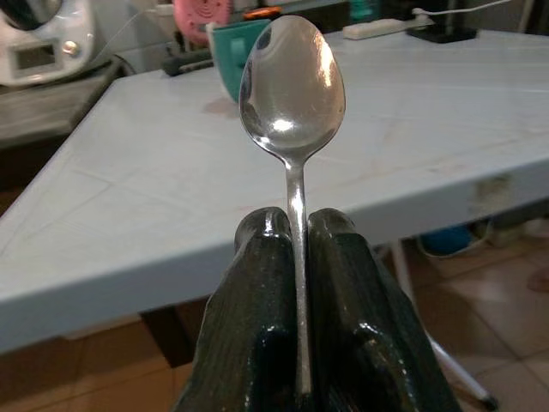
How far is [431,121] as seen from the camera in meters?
0.369

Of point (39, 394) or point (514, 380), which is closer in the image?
point (514, 380)

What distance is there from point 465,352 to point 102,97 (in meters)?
1.056

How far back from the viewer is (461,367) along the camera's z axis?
31.80 inches

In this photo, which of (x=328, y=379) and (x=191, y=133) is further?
(x=191, y=133)

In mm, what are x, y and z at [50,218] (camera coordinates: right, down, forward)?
(-204, 16, 316)

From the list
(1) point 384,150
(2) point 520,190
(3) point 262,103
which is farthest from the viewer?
(1) point 384,150

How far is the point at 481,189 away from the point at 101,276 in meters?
0.282

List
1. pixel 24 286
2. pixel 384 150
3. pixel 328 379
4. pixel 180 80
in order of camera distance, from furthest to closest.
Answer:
pixel 180 80 → pixel 384 150 → pixel 24 286 → pixel 328 379

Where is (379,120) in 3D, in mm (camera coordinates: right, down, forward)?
(118, -90, 394)

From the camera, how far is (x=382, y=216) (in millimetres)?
256

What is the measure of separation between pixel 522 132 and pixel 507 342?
2.631ft

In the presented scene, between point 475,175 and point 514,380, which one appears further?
point 514,380

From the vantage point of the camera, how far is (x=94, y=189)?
0.357 m

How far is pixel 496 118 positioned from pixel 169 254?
0.334 m

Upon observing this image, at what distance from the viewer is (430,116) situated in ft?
1.247

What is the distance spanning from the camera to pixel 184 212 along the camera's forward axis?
0.290m

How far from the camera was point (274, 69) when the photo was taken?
0.130 m

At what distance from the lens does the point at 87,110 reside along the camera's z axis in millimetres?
687

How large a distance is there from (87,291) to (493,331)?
1015 mm

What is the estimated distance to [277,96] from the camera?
0.416 feet

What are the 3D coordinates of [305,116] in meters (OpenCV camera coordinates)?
(0.011, -0.030, 0.123)

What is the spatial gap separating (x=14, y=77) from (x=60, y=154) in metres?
0.576
